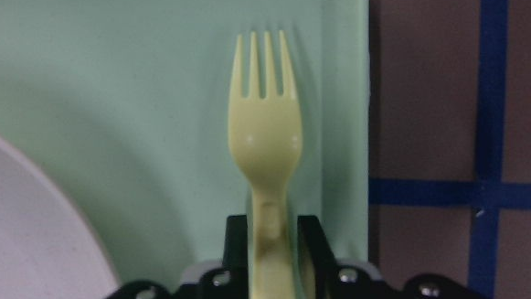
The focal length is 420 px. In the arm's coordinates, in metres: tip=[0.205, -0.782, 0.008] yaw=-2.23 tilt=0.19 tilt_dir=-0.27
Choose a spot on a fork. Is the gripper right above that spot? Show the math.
Fork: at (265, 135)
Going straight down, the gripper lands at: (272, 243)
Offset right in the image ≈ -0.001 m
Offset up in the image ≈ 0.041 m
Image right, in the arm's axes = (cos(yaw), sin(yaw)) = (cos(-2.23), sin(-2.23)) = (-0.612, -0.790)
Image up, in the arm's axes = (-sin(yaw), cos(yaw)) = (0.790, -0.612)
Move = offset right · image right + offset up · image up = -0.001 · (-0.612, -0.790) + 0.041 · (0.790, -0.612) = (0.033, -0.024) m
Target = tip + move = (0.205, -0.782) + (0.033, -0.024) = (0.238, -0.806) m
Distance to move = √(0.033² + (-0.024)²) = 0.041 m
Lined up (within 0.02 m)? 0.041 ≥ 0.02, so no
